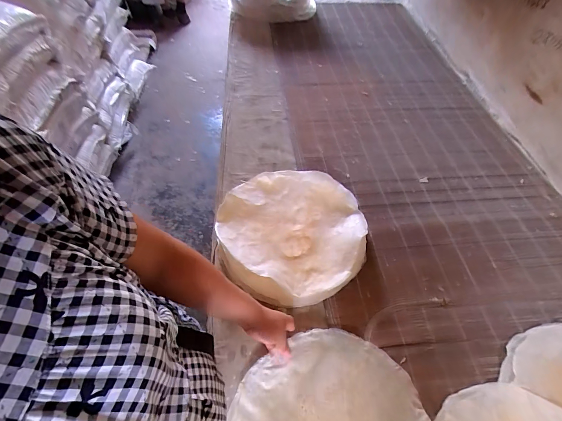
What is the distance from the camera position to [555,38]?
0.99 m

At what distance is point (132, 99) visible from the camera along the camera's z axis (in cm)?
226.1

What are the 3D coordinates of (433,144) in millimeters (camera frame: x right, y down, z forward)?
(560, -241, 1069)

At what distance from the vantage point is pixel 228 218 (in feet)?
2.37

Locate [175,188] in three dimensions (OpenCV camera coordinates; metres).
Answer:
(-0.680, -0.140, 1.874)

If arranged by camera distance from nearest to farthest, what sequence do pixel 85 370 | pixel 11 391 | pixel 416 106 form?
pixel 11 391 → pixel 85 370 → pixel 416 106

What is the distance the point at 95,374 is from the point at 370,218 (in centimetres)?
72.4

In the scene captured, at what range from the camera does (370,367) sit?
55.3 centimetres

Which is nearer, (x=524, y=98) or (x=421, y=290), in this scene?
(x=421, y=290)

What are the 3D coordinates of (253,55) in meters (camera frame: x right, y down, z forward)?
(-0.156, -0.897, 1.678)

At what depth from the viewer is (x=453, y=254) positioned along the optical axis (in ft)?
2.46

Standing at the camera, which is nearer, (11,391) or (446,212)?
(11,391)

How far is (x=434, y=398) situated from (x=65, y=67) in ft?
6.38

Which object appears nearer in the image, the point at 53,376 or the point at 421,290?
the point at 53,376

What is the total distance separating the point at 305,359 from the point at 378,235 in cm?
36.4

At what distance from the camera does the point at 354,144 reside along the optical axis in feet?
3.40

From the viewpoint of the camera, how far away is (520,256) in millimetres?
758

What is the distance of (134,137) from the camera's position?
7.225 ft

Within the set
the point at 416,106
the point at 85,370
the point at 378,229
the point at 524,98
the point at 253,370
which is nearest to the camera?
the point at 85,370

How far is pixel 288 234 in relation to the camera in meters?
0.72

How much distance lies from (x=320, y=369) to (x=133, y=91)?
243.2 cm

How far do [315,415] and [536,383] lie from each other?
427 mm

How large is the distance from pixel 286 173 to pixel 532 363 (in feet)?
2.27
